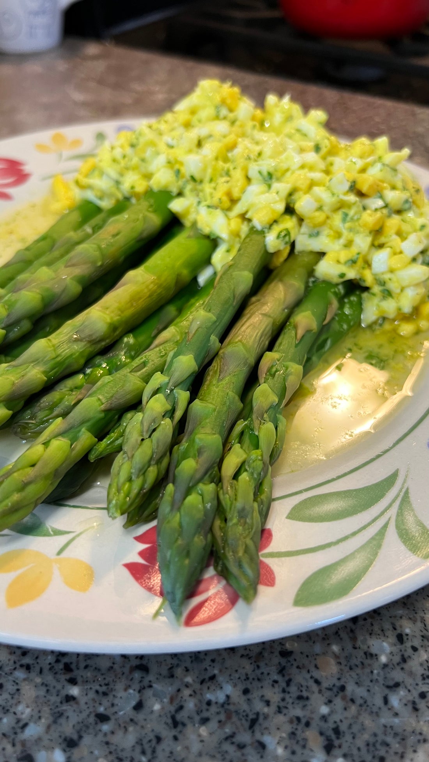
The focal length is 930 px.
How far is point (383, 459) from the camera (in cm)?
34.2
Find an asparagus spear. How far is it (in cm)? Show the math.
Position in the image: (212, 432)
Edges: (166, 597), (298, 255)
Size in pixels = √((298 - 166)² + (597 - 255)²) = 367 px
True size ≈ 12.5 cm
Depth = focal length × true size / size in pixels = 930 × 12.5 / 367 = 31.7 cm
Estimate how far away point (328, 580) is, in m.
0.293
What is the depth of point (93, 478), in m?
0.343
